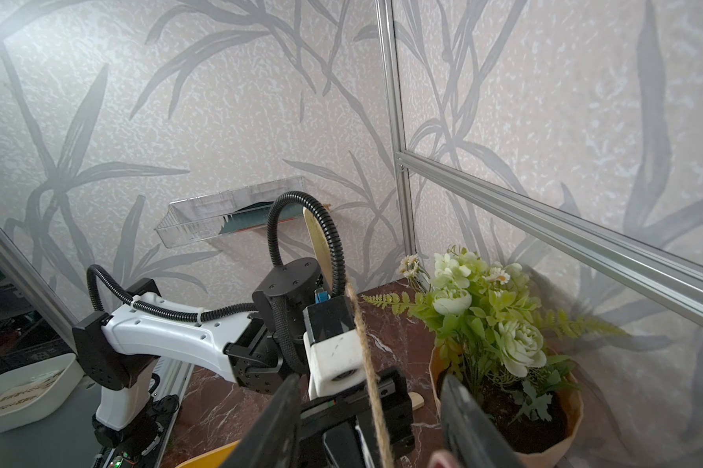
1. For alignment with the flower pot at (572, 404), how should the TCP move sideways and vertically in the tool frame, in inches? Tell me briefly.
Roughly 10.8 inches right and 10.4 inches down.
2. Is the flower pot beyond where the jaws end up after a 15 inches advance along their pointing direction? True or false?
False
